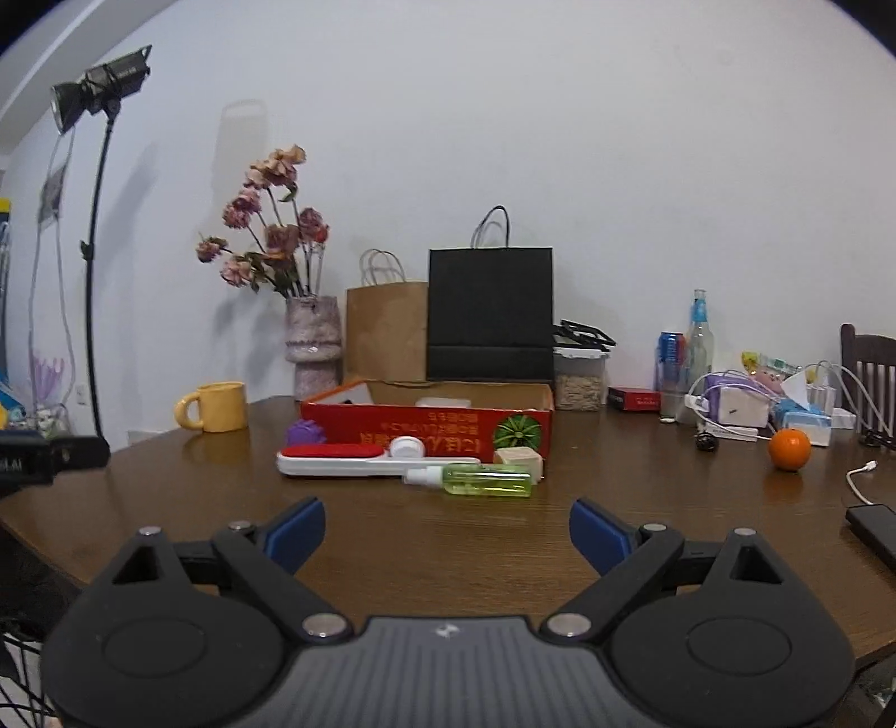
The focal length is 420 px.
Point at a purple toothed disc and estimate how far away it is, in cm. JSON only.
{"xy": [305, 434], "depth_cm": 49.9}
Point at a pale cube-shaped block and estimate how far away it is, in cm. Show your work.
Pixel: (520, 460)
Edge pixels: (501, 448), (543, 472)
Apparent span = sqrt((543 - 501)**2 + (472 - 448)**2) = 48 px
Physical span ~ 5.4 cm
Distance = focal length * physical span / apparent span = 420 * 5.4 / 48 = 47.2 cm
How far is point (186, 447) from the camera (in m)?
0.568
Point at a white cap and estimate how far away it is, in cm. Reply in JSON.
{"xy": [425, 477], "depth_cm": 43.7}
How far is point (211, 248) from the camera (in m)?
0.839
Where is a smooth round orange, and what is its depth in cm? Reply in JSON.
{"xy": [790, 449], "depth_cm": 41.1}
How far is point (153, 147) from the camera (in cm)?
100.1
